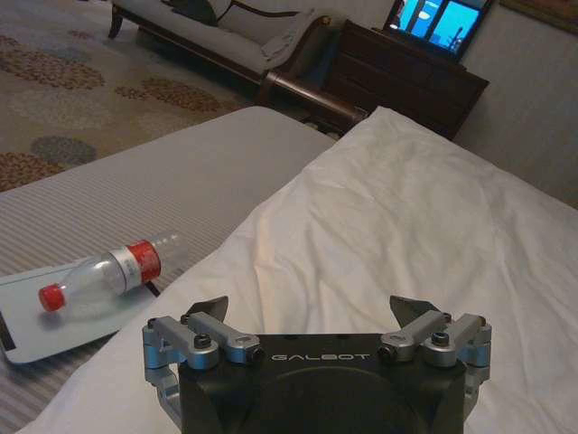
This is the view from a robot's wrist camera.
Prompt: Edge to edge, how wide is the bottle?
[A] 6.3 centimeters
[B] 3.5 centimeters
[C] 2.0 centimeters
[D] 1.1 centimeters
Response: A

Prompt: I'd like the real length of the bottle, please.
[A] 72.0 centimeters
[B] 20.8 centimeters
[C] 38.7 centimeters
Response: B

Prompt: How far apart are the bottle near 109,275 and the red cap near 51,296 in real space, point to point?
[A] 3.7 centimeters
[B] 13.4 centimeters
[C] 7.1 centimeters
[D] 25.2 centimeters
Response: C

